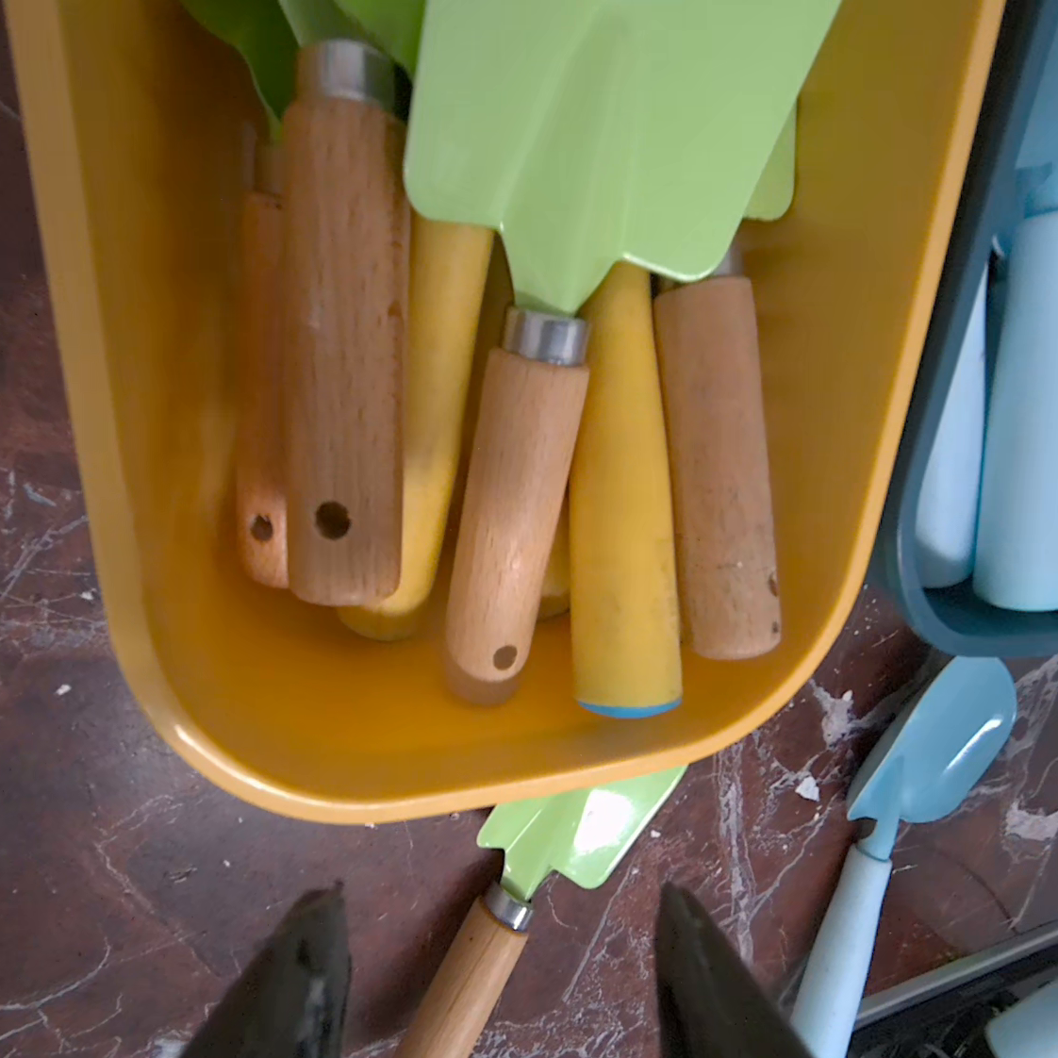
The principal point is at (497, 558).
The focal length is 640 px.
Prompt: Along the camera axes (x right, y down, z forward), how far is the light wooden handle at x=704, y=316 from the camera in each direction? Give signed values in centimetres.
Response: (4.6, -5.0, 13.9)

